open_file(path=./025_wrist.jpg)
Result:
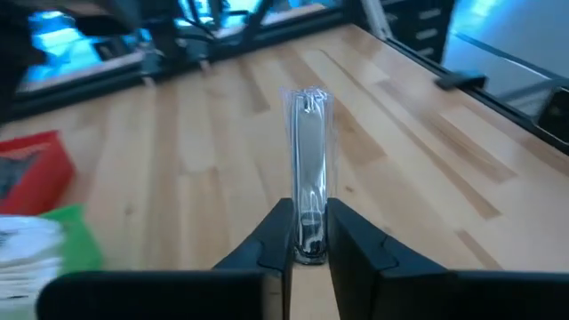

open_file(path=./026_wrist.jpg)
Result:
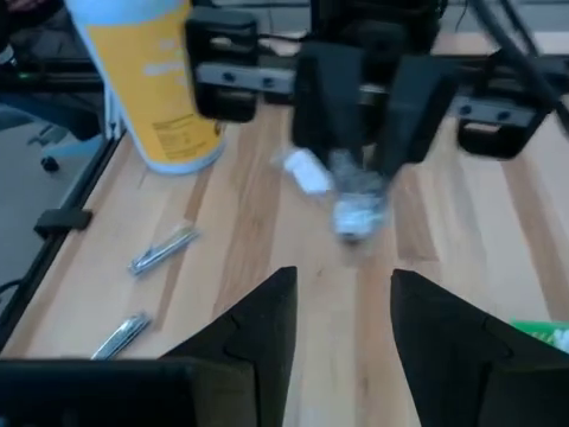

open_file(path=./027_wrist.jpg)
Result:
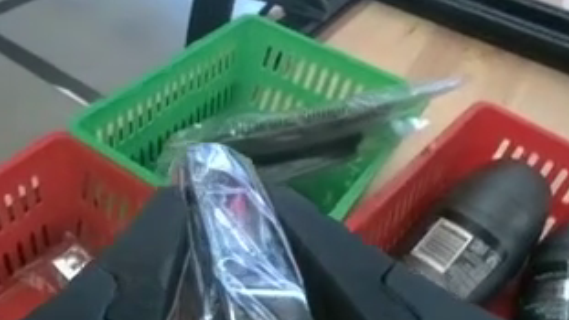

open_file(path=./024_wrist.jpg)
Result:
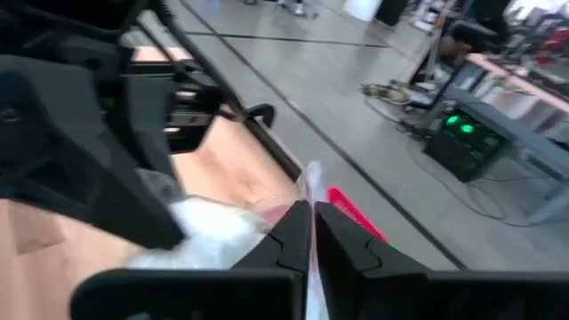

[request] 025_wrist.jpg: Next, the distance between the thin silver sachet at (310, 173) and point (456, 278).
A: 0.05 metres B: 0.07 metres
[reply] B
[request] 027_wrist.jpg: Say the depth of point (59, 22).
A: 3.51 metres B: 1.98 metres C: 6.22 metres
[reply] B
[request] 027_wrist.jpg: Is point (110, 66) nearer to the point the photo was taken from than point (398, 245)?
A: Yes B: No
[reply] B
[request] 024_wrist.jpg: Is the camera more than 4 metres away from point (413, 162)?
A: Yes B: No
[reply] B
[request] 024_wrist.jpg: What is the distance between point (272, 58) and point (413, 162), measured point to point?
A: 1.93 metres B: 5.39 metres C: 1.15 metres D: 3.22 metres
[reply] A
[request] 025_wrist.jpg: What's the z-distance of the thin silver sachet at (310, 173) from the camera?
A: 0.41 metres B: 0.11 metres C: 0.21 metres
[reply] B
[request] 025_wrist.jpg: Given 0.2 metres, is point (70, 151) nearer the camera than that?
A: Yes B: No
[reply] B
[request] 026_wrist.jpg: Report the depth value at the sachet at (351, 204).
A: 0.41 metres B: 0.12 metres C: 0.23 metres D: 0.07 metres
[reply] B
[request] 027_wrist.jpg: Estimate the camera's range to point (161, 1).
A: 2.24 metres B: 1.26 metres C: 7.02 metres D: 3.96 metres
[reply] A
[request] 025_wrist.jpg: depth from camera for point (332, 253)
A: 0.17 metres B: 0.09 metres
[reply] B
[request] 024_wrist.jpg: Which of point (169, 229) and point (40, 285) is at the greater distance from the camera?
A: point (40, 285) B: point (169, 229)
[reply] A
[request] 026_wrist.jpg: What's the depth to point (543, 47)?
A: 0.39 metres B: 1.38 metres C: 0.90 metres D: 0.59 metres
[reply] D
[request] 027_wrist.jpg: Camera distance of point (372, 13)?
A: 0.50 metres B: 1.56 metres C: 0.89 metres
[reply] A
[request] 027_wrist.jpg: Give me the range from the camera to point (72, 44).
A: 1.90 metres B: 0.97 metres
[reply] A
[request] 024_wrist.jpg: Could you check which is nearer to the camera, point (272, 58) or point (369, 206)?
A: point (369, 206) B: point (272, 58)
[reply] A
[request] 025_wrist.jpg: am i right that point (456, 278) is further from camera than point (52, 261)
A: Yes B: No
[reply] B
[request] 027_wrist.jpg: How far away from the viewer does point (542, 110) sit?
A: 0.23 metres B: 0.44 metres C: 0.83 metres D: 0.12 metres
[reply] B
